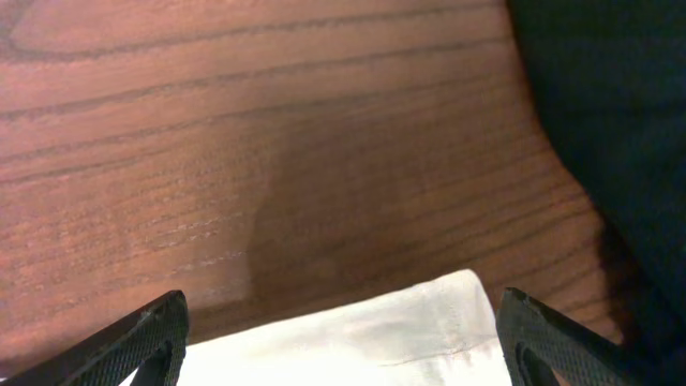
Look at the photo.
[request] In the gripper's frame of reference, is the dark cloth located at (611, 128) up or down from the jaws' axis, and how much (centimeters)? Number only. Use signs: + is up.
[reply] 4.3
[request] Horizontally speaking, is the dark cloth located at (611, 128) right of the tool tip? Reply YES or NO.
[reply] YES
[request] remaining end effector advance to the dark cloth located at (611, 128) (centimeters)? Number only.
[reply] 4.1
